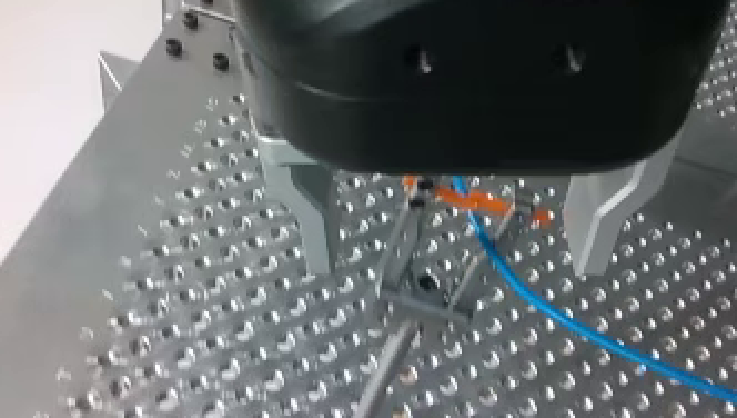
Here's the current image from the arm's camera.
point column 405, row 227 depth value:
0.180 metres.
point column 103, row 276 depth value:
0.323 metres.
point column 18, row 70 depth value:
0.430 metres.
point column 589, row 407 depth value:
0.330 metres.
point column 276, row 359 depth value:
0.313 metres.
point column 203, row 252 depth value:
0.342 metres.
